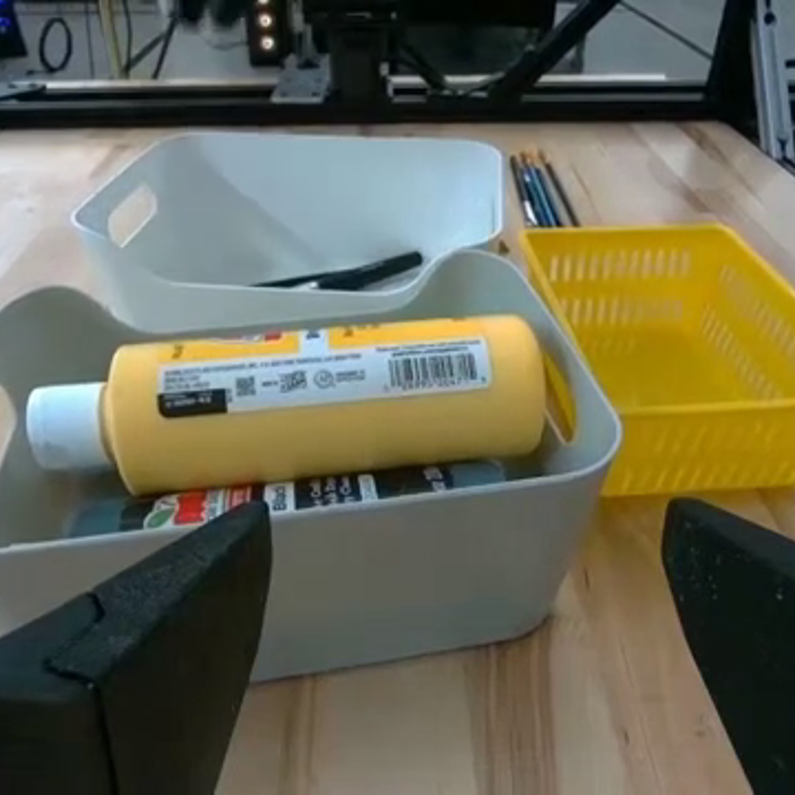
How much more forward travel do the fingers need to be level with the grey bin @ (25, 473) (m)? 0.118m
Operator question: is the grey bin @ (25, 473) on the right of the gripper? No
